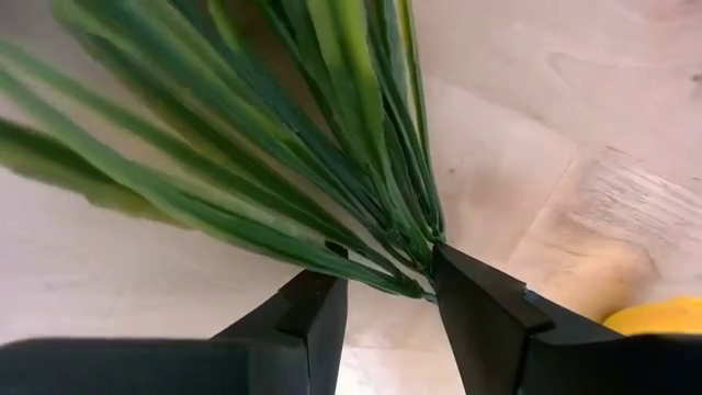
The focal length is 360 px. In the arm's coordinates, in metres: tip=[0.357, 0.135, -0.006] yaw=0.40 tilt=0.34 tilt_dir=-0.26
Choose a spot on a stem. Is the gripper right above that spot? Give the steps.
Stem: pixel (415, 248)
Going straight down, the gripper lands at: (386, 263)
Gap right in the image: about 0.004 m
Gap up in the image: about 0.012 m
Image right, in the arm's axes = (cos(yaw), sin(yaw)) = (cos(0.40), sin(0.40)) = (0.921, 0.389)
Image up, in the arm's axes = (-sin(yaw), cos(yaw)) = (-0.389, 0.921)
Move = gap right * image right + gap up * image up = 0.004 * (0.921, 0.389) + 0.012 * (-0.389, 0.921) = (-0.001, 0.013) m
Goal = tip + move = (0.357, 0.135) + (-0.001, 0.013) = (0.356, 0.148) m
Length of the move = sqrt((-0.001)^2 + 0.013^2) = 0.013 m
Lined up (within 0.02 m)? 0.013 < 0.02, so yes
